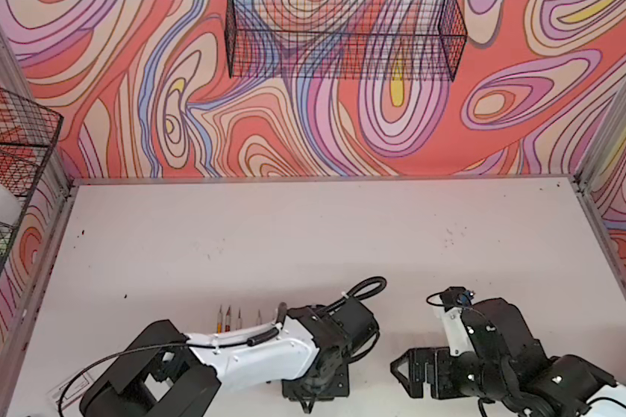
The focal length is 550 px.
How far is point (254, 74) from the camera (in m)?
1.073
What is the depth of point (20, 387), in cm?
93.6
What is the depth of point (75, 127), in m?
1.159
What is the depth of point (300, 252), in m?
1.097
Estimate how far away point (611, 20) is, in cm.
99.2
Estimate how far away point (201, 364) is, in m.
0.514
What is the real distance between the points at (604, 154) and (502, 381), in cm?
77.8
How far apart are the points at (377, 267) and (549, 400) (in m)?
0.544
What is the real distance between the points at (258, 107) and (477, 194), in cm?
52.9
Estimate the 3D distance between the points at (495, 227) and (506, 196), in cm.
10.3
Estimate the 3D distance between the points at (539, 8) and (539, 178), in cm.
42.4
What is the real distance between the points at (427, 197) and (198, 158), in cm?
51.5
